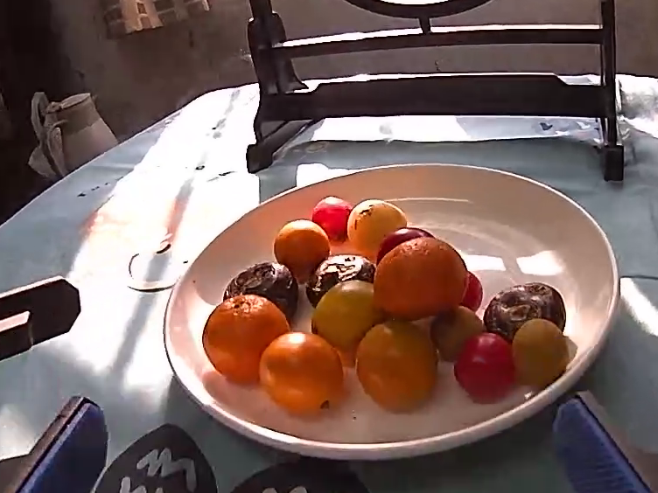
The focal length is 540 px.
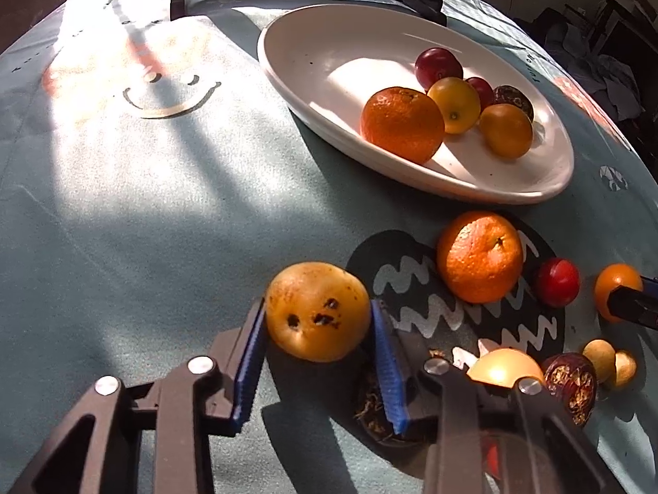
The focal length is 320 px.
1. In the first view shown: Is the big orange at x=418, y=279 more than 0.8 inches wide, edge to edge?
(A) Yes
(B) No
(A)
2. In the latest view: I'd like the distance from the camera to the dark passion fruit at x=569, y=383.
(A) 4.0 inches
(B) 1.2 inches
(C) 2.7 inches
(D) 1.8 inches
(A)
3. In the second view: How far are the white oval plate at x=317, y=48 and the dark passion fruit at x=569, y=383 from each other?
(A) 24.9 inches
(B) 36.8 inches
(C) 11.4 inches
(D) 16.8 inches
(C)
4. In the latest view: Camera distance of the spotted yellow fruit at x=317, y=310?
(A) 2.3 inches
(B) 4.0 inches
(B)
